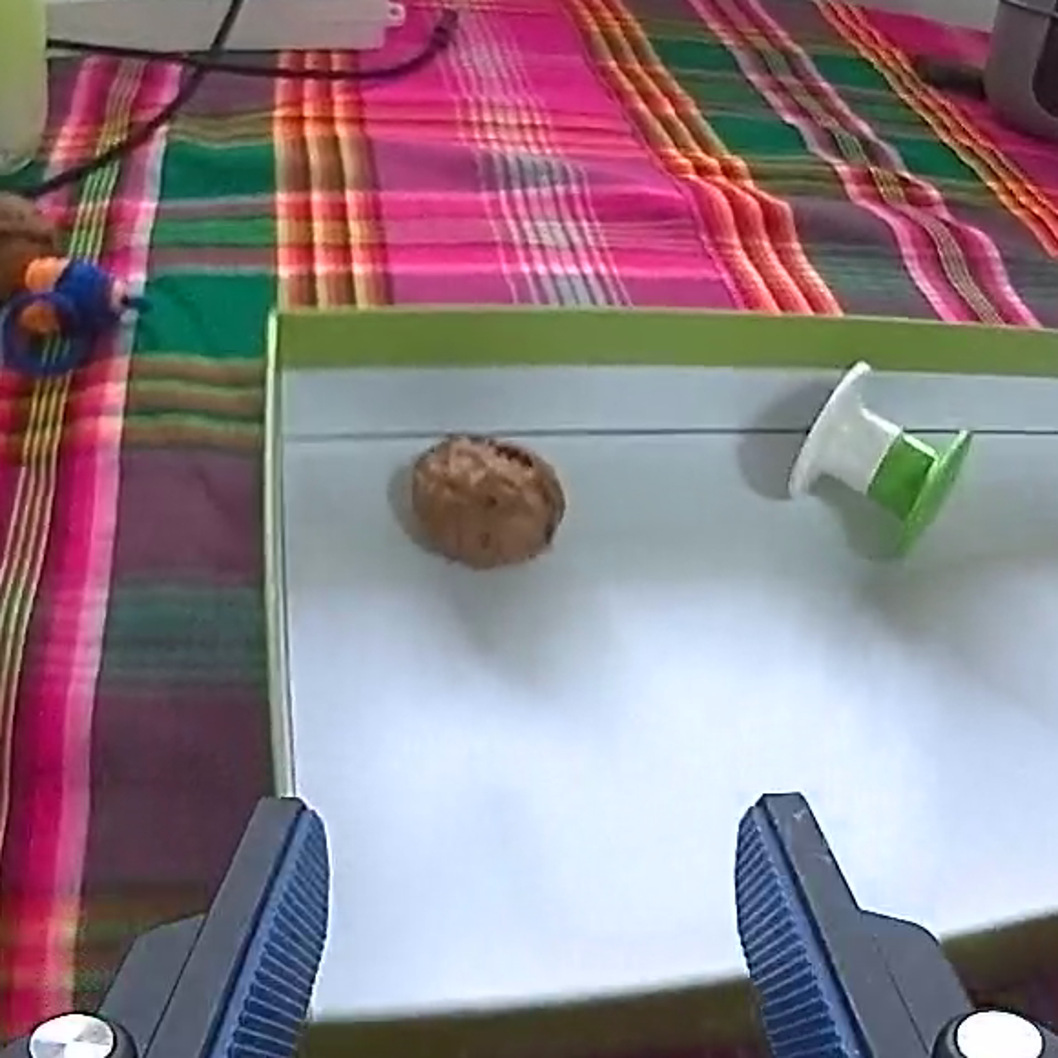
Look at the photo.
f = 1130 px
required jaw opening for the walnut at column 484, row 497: 3.0 cm
